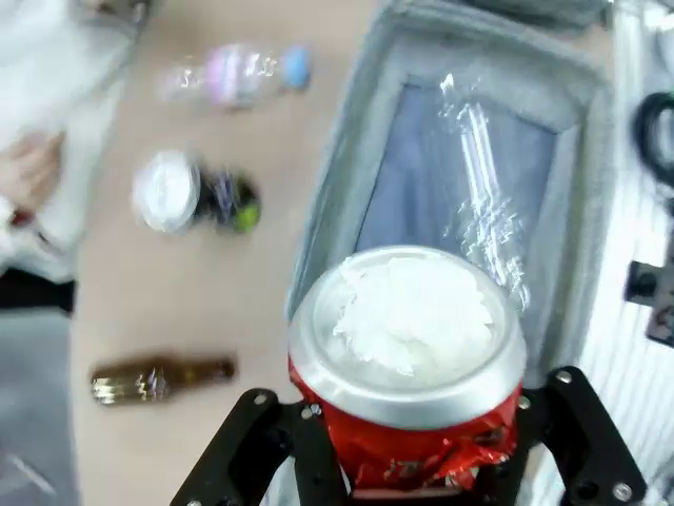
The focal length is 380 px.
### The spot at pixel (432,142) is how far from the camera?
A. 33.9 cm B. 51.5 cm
A. 33.9 cm

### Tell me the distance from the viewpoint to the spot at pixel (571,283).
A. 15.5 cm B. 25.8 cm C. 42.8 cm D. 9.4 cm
B. 25.8 cm

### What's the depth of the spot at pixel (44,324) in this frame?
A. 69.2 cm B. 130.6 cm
B. 130.6 cm

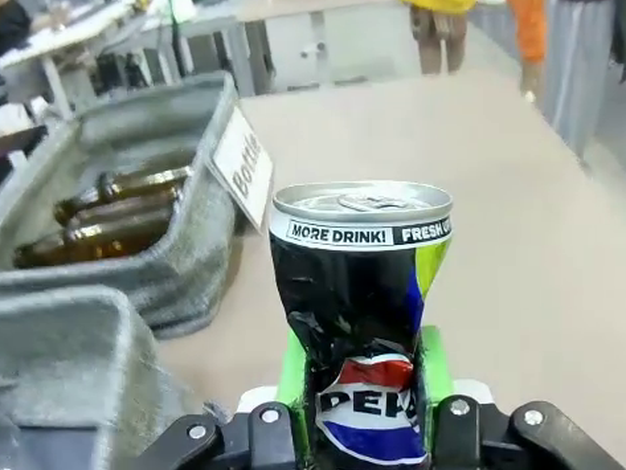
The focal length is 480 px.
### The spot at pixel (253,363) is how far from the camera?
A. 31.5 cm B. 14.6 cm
A. 31.5 cm

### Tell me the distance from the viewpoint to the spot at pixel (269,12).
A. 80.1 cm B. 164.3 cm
B. 164.3 cm

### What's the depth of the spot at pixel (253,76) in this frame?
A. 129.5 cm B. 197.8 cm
B. 197.8 cm

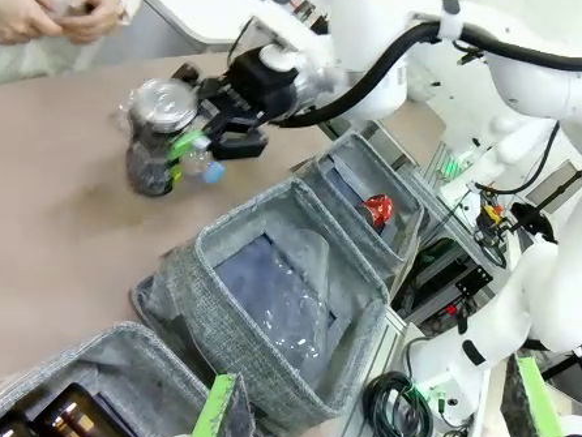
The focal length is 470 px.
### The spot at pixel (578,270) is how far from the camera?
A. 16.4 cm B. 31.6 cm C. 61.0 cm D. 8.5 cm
C. 61.0 cm

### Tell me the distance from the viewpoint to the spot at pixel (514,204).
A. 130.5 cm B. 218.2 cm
B. 218.2 cm

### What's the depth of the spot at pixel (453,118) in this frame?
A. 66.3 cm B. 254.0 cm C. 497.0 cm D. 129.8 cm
B. 254.0 cm

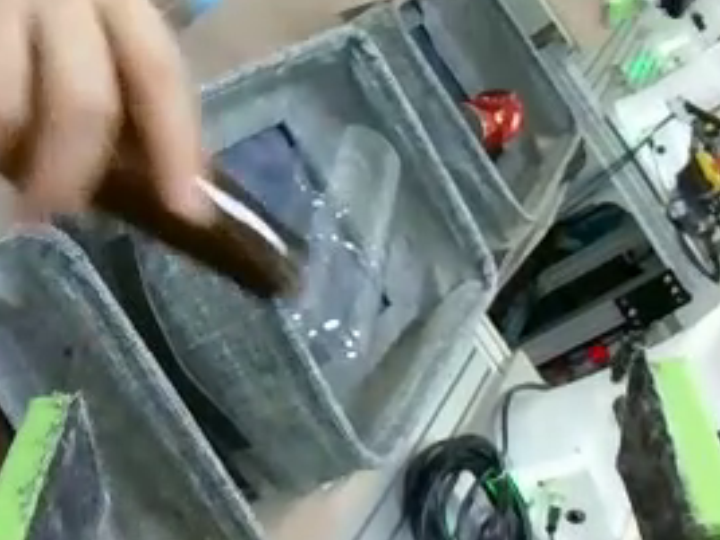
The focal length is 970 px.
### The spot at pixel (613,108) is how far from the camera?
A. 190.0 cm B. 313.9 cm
A. 190.0 cm

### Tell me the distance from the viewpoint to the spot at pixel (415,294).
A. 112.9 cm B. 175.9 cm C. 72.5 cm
C. 72.5 cm

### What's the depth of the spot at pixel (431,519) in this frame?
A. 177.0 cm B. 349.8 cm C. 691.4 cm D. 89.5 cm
D. 89.5 cm

